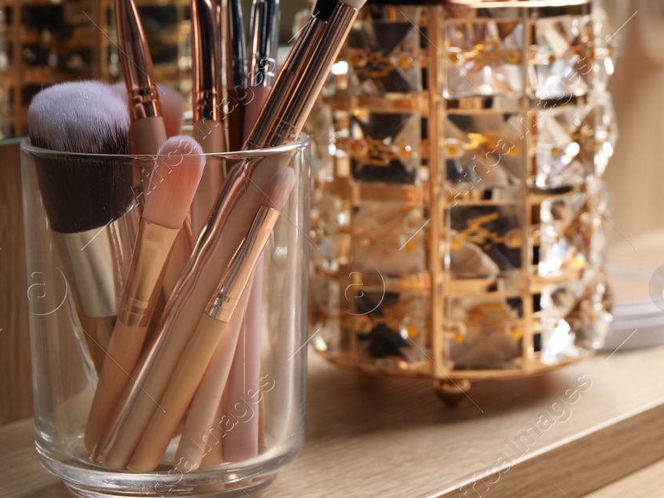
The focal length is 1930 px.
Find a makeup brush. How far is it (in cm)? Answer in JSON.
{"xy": [248, 191], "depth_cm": 52.5}
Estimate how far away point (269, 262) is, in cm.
53.6
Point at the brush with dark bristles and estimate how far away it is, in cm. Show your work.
Location: (86, 193)
Edge pixels: (74, 83), (99, 363)
Span in the image = sqrt((99 - 74)**2 + (363 - 83)**2) = 281 px
True span ~ 7.6 cm
Distance from the camera = focal length * true span / span in the image = 1930 * 7.6 / 281 = 52.2 cm
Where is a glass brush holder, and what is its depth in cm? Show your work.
Location: (463, 193)
Edge pixels: (436, 387), (493, 2)
Span in the image = sqrt((493 - 436)**2 + (387 - 2)**2) = 389 px
True span ~ 12.2 cm
Distance from the camera = focal length * true span / span in the image = 1930 * 12.2 / 389 = 60.5 cm
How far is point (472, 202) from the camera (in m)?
0.602
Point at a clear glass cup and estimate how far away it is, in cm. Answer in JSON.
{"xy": [95, 312], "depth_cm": 52.3}
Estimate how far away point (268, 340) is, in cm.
53.9
